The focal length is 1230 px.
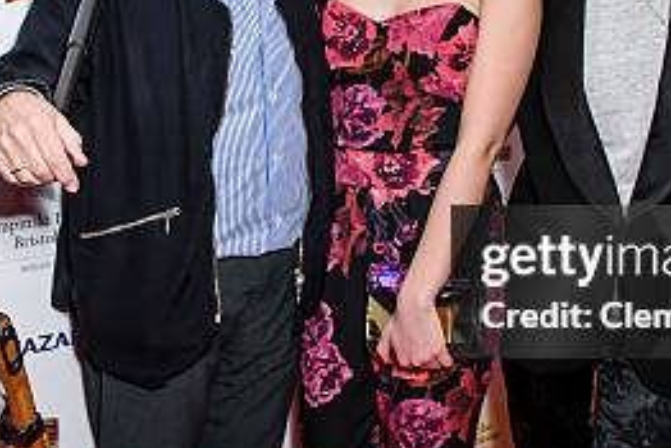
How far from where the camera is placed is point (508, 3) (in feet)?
6.79

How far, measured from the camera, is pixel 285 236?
2124 millimetres

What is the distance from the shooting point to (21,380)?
5.74 ft

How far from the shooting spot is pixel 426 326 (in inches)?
83.7

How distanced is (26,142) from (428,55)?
31.5 inches

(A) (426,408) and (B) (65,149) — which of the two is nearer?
(B) (65,149)

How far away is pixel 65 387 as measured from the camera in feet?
8.76

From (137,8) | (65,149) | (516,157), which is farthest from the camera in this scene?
(516,157)

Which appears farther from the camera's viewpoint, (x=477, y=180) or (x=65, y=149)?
(x=477, y=180)

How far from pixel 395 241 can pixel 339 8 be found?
0.42m

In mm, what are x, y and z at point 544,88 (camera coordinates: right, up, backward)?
(371, 242, -2175)

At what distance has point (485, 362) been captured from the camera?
228 cm

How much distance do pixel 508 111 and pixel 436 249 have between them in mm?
265

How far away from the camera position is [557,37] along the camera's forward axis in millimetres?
2168

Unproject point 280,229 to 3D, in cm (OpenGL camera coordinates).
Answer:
(-9, -1, -211)

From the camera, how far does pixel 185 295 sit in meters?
2.01

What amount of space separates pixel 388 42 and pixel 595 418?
0.81m

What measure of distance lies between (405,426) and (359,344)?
168 mm

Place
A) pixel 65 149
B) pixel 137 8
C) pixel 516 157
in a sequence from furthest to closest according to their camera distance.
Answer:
pixel 516 157, pixel 137 8, pixel 65 149

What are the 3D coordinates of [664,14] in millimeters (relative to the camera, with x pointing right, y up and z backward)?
(583, 372, -2159)

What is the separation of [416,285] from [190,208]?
412 mm

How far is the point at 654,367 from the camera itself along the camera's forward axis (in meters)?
2.21
